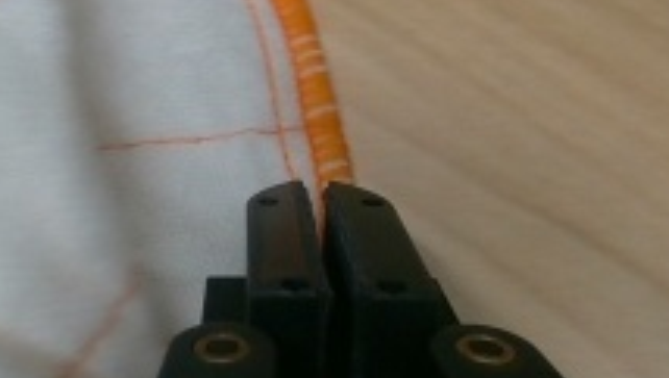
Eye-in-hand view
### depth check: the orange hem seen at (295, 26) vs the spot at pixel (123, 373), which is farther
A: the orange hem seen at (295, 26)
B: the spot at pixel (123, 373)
A

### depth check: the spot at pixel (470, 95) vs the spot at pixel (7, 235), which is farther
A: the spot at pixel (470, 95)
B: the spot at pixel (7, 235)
A

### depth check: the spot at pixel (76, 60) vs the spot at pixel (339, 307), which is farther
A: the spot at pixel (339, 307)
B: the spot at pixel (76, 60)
B

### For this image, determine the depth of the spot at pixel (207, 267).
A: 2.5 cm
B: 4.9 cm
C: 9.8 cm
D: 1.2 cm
C

